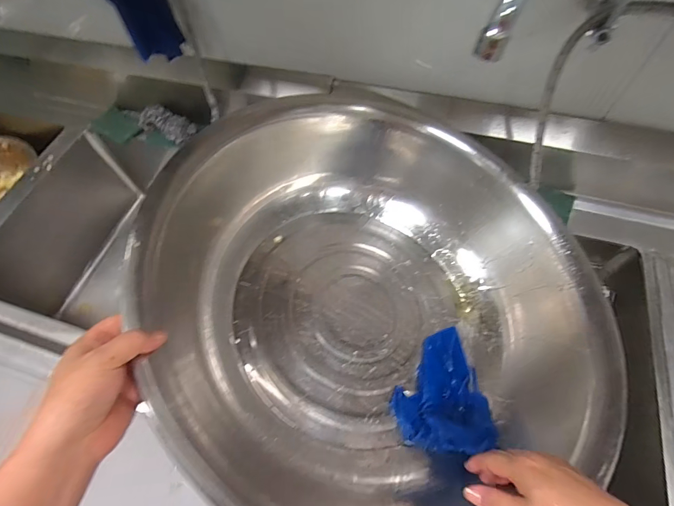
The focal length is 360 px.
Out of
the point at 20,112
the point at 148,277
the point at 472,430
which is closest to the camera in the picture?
the point at 148,277

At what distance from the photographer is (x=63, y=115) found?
850mm

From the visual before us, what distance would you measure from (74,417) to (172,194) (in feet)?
0.810

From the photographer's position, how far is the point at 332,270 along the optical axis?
597 mm

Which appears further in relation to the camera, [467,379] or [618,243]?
[618,243]

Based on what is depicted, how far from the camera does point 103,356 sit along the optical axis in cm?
26.6

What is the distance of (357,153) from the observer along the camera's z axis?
625 millimetres

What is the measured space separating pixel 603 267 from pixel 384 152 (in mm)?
472

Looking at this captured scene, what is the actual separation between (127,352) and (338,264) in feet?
1.216

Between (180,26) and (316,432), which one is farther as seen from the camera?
(180,26)

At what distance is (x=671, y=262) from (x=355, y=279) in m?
0.522

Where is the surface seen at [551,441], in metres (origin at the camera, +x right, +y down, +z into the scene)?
(0.281, 0.247, 0.465)

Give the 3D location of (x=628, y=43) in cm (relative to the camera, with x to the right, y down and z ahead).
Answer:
(40.3, -29.0, 49.1)

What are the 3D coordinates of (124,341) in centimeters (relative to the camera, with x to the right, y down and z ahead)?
(-16.9, 7.0, 28.2)

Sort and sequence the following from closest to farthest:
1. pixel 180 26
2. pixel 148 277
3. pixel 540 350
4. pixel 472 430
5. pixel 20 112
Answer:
pixel 148 277
pixel 472 430
pixel 540 350
pixel 180 26
pixel 20 112

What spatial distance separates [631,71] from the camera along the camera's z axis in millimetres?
510

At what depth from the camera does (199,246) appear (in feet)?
1.479

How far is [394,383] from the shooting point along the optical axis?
0.530 m

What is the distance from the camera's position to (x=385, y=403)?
0.504 meters

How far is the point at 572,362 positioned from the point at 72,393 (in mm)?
543

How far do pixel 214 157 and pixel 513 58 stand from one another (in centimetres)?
47.7

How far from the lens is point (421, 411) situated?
1.651 ft
